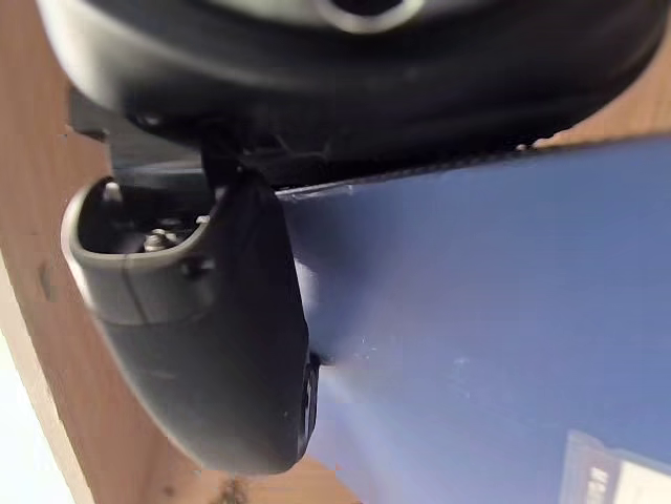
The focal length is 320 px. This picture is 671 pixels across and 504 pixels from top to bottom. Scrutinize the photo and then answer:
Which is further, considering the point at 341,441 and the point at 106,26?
the point at 341,441

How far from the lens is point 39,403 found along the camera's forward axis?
0.817 ft

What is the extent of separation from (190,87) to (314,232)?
4.3 cm

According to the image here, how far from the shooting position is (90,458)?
0.964ft

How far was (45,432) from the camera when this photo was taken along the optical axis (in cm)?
26.0

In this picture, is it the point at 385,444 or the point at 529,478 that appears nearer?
the point at 529,478

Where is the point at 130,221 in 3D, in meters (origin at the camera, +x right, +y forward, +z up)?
(-0.035, 0.052, 0.006)

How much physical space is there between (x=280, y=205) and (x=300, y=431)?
0.054 m

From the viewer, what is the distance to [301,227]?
0.271 ft

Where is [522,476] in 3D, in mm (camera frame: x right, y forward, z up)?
(42, 73, -51)

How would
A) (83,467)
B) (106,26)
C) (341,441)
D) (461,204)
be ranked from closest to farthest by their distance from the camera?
(106,26) < (461,204) < (341,441) < (83,467)

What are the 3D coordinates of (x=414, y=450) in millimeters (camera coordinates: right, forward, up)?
(23, 101, -62)

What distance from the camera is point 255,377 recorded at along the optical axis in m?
0.060

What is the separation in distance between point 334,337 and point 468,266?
52mm

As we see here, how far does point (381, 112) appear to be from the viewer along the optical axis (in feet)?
0.169

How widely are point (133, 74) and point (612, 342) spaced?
3.20 inches

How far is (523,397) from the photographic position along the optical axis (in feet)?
0.207

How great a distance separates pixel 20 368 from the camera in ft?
0.768

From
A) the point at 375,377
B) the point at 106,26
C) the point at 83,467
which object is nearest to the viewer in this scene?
the point at 106,26

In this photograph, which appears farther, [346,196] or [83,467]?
[83,467]

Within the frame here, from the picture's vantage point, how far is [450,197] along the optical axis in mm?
57

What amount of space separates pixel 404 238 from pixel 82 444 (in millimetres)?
375
